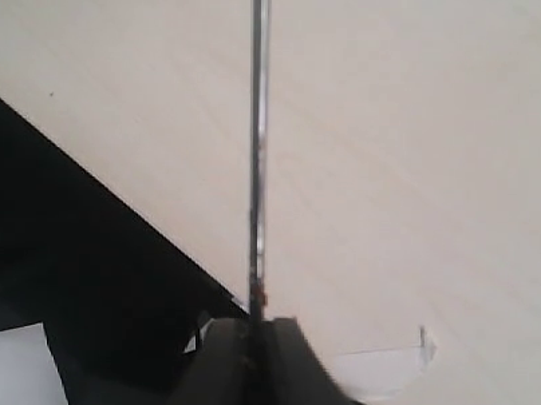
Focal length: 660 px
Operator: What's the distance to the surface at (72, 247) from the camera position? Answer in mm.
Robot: Relative to the camera, the surface at (72, 247) sits at a depth of 289 mm.
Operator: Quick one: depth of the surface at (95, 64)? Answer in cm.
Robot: The surface at (95, 64) appears at a camera distance of 24.7 cm.
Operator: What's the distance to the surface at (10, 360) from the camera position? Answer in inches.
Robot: In camera coordinates, the surface at (10, 360) has a depth of 16.1 in.
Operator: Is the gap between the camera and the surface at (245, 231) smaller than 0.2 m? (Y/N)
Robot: N.
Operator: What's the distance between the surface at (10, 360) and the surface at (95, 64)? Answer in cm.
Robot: The vector from the surface at (10, 360) to the surface at (95, 64) has a length of 24.0 cm.
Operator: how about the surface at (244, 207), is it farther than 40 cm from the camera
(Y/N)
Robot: N.
